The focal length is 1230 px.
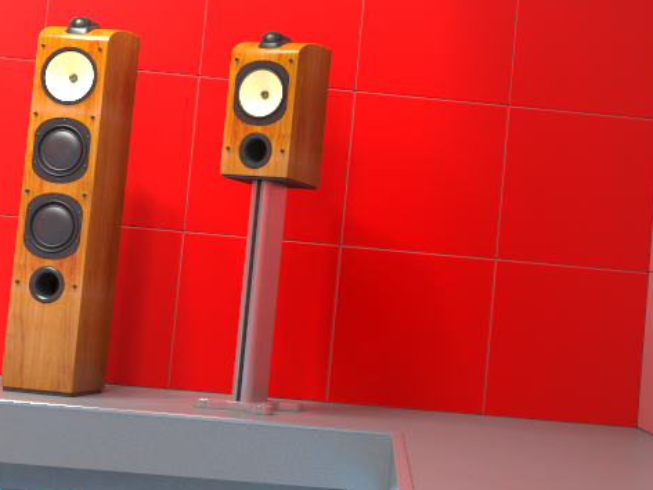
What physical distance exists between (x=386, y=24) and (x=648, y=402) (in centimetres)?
146

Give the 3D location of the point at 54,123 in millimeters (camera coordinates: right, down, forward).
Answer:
(-743, -334, 3460)

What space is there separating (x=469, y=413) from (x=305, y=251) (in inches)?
29.0

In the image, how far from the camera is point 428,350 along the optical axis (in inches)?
154

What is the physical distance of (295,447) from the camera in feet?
10.2

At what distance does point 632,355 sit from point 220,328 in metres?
1.32

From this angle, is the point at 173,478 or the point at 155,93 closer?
the point at 173,478

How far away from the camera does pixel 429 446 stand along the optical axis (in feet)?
9.43

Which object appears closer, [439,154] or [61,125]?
[61,125]

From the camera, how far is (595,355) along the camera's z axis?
3.88 metres

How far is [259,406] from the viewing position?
3.33 metres

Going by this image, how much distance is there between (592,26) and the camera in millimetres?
3937

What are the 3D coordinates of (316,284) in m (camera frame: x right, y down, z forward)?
(-0.03, 0.13, 3.93)

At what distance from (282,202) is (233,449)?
2.47ft

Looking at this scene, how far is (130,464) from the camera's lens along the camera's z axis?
3139 millimetres

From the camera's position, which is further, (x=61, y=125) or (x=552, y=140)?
(x=552, y=140)

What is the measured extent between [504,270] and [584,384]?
45 cm

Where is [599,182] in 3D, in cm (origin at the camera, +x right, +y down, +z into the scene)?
(88, -20, 391)

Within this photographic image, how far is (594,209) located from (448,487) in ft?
6.21

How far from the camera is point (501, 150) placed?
3.93m

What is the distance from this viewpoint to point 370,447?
10.2 feet
